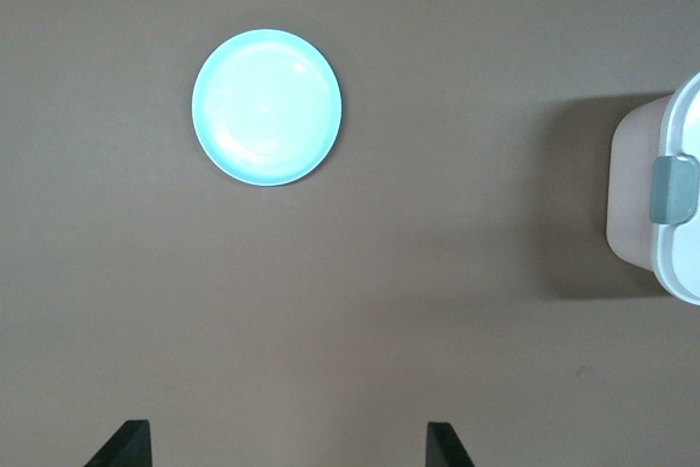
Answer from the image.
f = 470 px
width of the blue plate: 18.6 centimeters.
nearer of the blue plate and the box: The box.
